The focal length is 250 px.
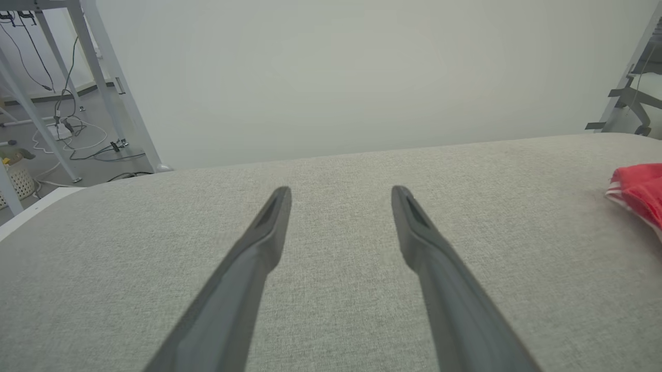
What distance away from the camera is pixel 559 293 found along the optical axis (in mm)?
183

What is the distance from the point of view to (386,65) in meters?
0.538

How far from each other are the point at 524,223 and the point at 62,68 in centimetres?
271.4

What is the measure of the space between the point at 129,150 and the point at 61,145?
515mm

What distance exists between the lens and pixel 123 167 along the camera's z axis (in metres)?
1.178

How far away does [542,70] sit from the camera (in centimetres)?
57.6

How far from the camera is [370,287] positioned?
0.194 m

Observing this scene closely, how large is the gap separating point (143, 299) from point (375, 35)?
547 millimetres

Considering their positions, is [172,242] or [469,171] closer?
[172,242]

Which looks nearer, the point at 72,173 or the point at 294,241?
the point at 294,241

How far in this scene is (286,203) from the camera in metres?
0.097

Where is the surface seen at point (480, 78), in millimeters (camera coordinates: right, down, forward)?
(343, -227, 574)

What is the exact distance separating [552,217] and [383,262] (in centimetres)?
18.8

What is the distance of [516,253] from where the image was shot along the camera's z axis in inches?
8.44

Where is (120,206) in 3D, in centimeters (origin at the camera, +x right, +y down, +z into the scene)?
(-26.1, 3.7, 30.3)

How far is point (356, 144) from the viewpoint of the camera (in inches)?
25.19

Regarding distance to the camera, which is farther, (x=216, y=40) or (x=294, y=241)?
(x=216, y=40)

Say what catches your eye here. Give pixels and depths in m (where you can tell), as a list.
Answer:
- floor (96, 143): 1.371 m
- garment (639, 191)
